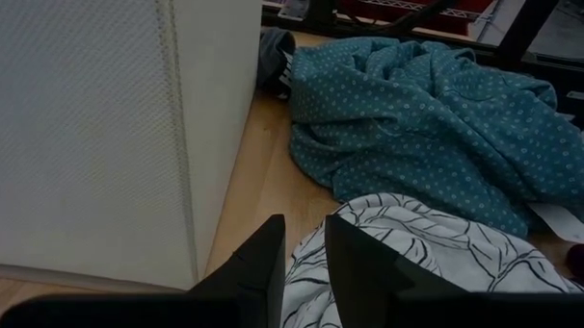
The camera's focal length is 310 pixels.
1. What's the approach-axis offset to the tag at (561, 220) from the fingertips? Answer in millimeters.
134 mm
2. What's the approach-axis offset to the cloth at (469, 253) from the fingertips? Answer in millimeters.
78 mm
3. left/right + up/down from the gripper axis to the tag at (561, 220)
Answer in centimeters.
22.5 cm to the right, 6.7 cm down
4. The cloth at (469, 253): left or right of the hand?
Right
